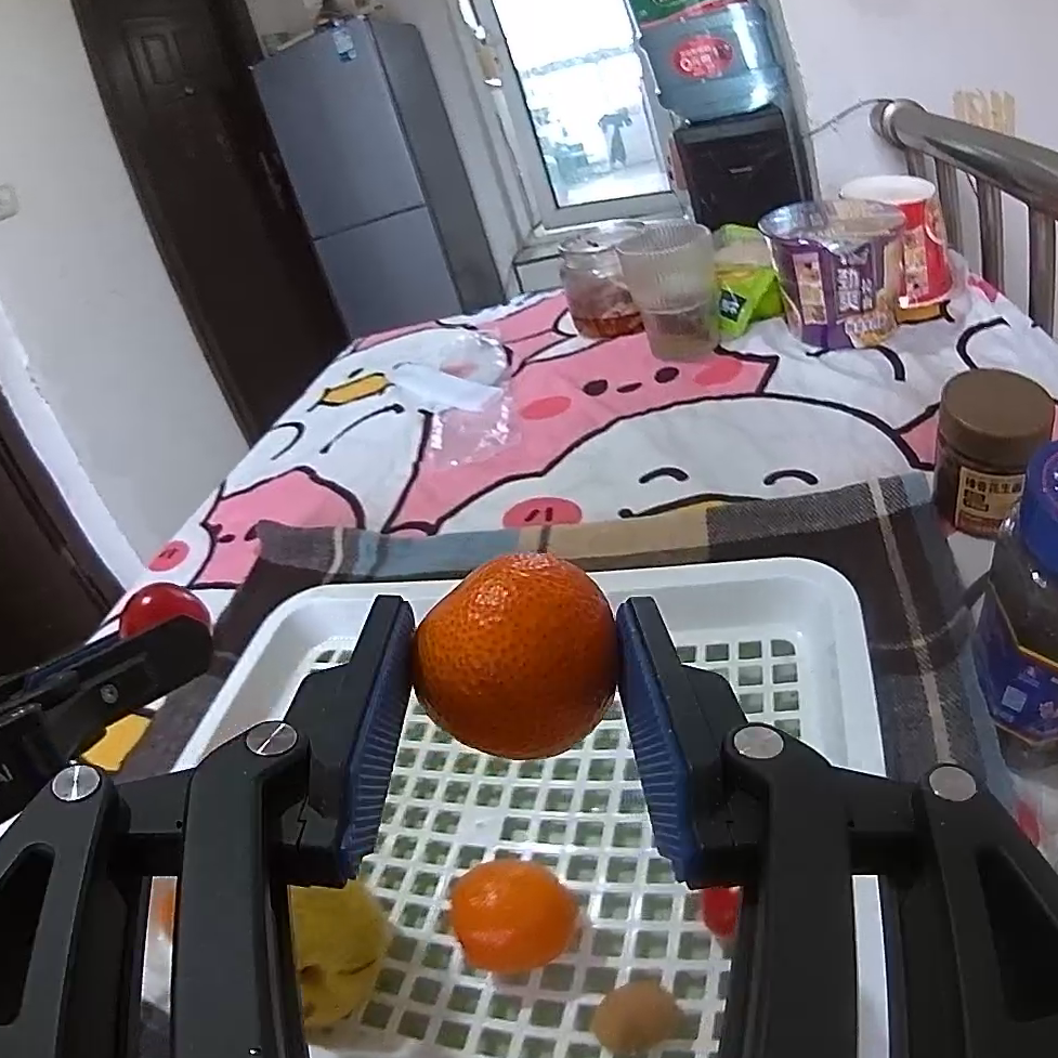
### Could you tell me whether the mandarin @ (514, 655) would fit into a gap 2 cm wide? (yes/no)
No

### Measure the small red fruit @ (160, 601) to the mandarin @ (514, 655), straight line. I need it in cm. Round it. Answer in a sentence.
It comes to 13 cm.

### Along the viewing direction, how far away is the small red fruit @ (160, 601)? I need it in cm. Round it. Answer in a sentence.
The camera is 18 cm from the small red fruit @ (160, 601).

